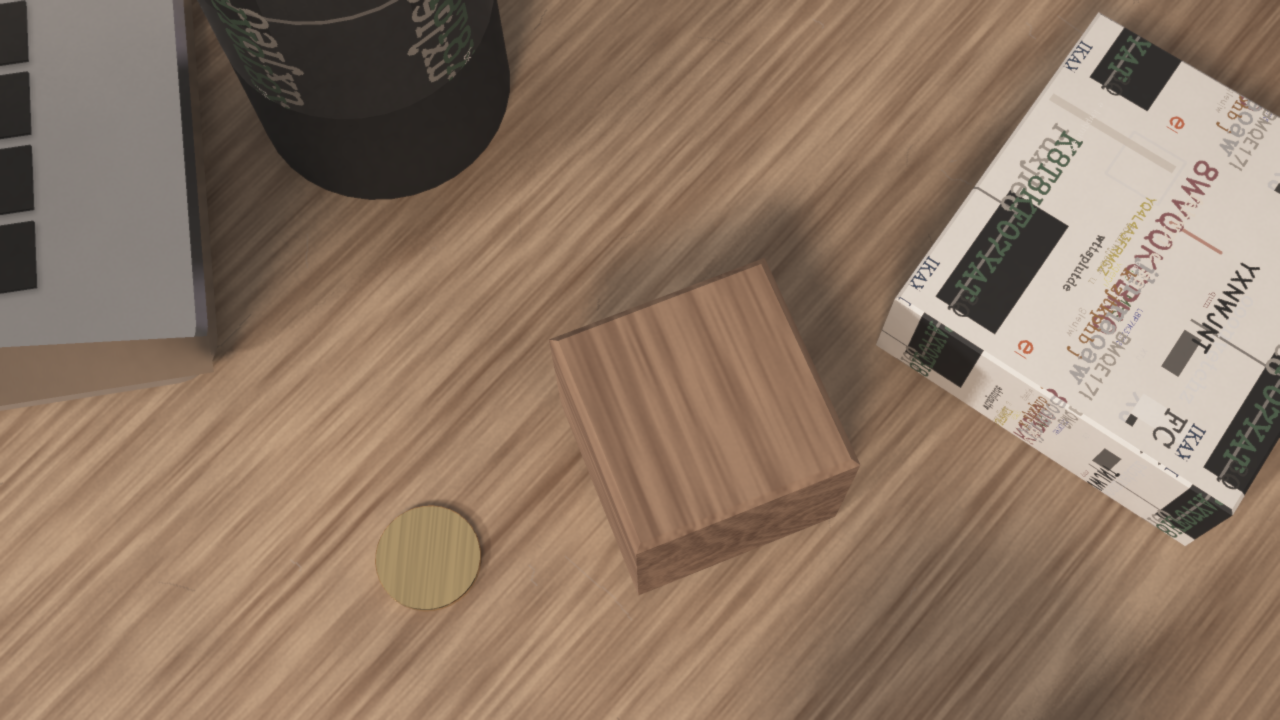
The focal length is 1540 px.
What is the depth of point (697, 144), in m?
0.362
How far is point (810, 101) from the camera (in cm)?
36.5
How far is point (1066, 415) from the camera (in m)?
0.312
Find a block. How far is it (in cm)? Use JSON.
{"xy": [703, 425], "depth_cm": 29.2}
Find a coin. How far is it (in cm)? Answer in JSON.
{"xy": [428, 558], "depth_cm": 32.8}
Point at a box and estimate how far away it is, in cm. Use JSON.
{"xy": [1118, 284], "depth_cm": 31.7}
